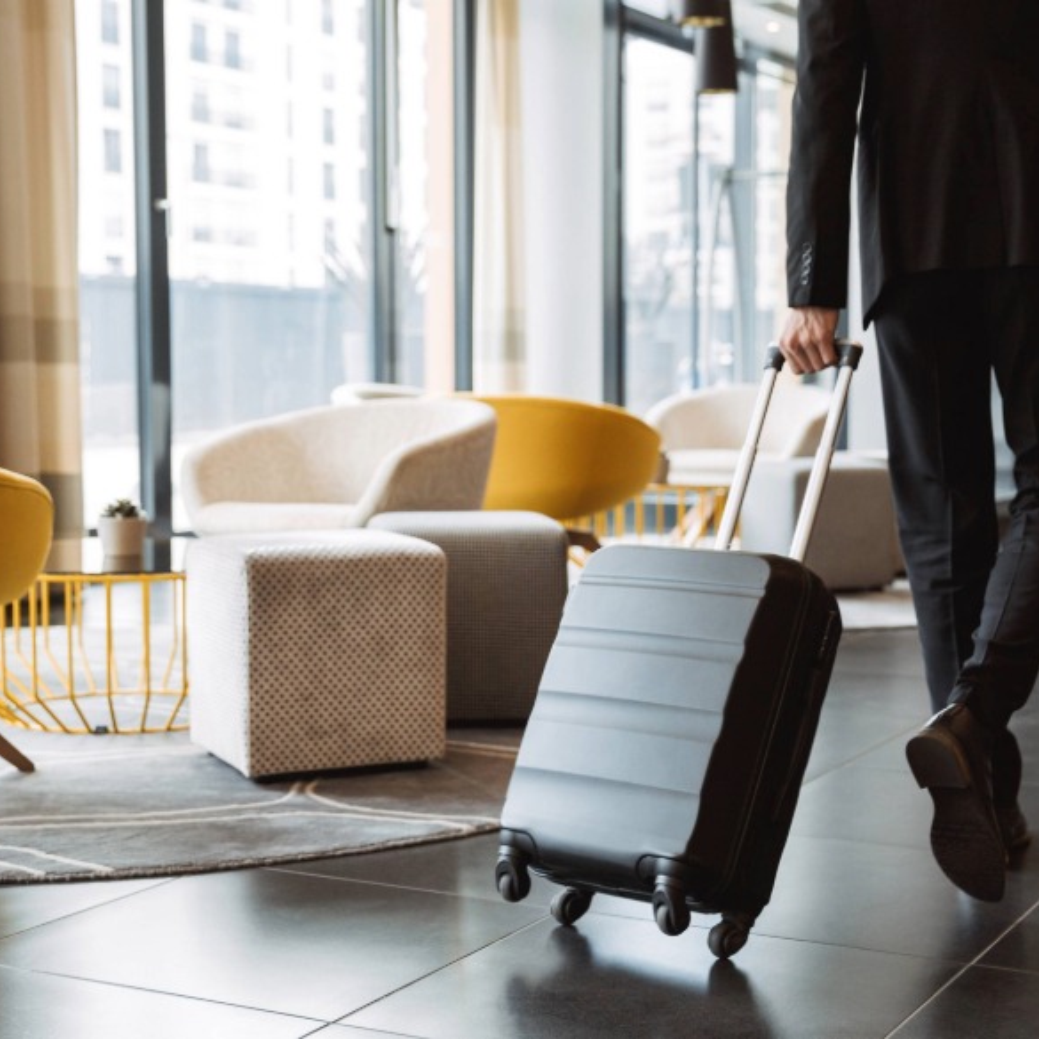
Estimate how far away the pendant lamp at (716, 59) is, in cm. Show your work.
Endpoints: (713, 25), (716, 95)
Actual span ≈ 27.4 cm
Span in the image = √((716 - 713)² + (95 - 25)²) = 70 px
Focal length ≈ 1790 px
Distance from the camera = focal length × actual span / span in the image = 1790 × 27.4 / 70 = 700.7 cm
